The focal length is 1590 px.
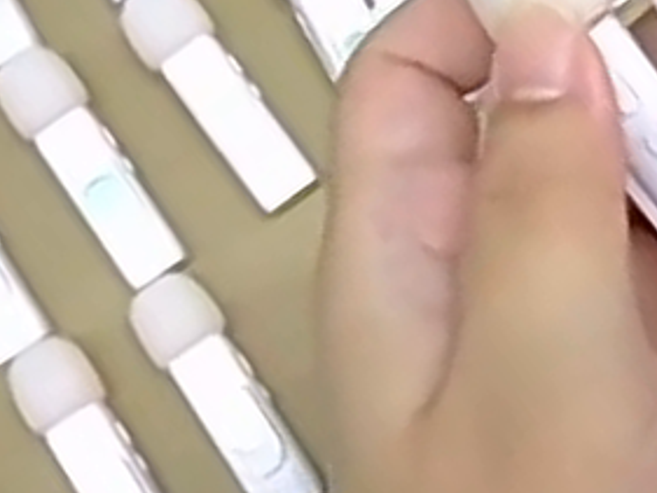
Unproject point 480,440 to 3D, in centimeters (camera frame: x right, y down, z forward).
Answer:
(1.9, 2.4, 19.8)

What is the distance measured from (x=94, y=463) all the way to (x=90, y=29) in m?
0.109

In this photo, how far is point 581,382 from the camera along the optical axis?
0.195 metres

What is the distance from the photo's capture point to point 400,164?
22.7 cm

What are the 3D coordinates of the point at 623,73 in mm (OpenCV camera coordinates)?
(41, -24, 216)

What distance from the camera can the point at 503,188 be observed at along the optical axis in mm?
204

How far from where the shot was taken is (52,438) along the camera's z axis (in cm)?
37.5

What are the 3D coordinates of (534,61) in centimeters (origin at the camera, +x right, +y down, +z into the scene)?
(2.7, -2.5, 21.0)

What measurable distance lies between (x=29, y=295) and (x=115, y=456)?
45 millimetres

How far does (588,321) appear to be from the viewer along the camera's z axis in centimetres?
19.6

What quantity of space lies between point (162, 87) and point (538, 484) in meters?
0.223

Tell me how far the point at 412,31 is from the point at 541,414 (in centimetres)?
7.1

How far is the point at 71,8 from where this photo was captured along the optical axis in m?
0.404

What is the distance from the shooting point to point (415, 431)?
202mm

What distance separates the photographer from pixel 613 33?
21.6 centimetres

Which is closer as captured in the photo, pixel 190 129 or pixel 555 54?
pixel 555 54

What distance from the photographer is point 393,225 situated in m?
0.220

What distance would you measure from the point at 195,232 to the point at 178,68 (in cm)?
4.0

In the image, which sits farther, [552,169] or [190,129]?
[190,129]

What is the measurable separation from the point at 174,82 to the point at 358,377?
0.640 ft
